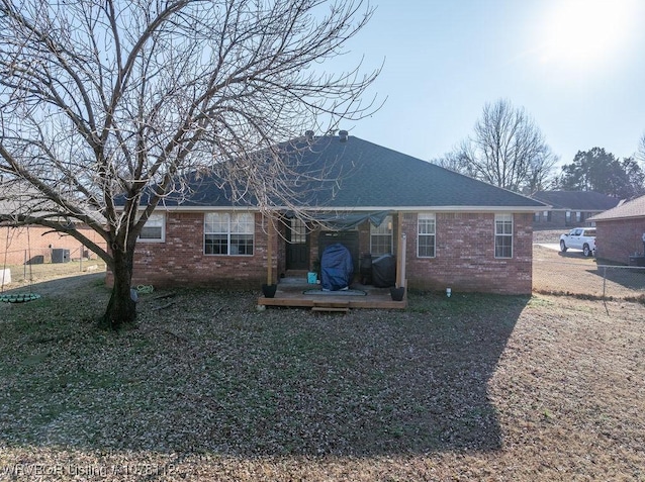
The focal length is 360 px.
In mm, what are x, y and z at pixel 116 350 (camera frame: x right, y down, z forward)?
(-3398, 1805, 5926)

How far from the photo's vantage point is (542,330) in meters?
7.36

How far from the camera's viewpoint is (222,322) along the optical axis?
25.0 feet

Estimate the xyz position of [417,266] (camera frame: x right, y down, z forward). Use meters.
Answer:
(2.86, 0.77, 10.84)

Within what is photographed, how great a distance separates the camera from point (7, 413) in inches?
154

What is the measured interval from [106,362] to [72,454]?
244 cm

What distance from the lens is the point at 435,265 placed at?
1078 centimetres

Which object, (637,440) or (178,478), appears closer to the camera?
(178,478)

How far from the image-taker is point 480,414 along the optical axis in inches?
160

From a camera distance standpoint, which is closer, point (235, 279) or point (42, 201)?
point (42, 201)

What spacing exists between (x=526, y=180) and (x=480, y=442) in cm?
4079

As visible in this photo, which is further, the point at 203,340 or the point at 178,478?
the point at 203,340

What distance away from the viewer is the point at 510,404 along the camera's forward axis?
433 cm

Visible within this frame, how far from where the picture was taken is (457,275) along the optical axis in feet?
35.2

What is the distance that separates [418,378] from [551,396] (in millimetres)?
1640

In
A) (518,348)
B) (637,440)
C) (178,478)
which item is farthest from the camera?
(518,348)

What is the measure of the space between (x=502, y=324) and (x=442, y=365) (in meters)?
3.01

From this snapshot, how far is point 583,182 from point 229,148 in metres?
61.2

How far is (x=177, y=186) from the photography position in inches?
347

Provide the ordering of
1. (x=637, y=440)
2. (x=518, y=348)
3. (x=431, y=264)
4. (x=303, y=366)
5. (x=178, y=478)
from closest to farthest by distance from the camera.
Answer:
(x=178, y=478)
(x=637, y=440)
(x=303, y=366)
(x=518, y=348)
(x=431, y=264)

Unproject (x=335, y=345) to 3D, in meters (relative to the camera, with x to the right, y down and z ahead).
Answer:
(0.22, 1.83, 6.29)

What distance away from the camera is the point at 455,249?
35.1 feet

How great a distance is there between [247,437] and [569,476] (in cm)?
291
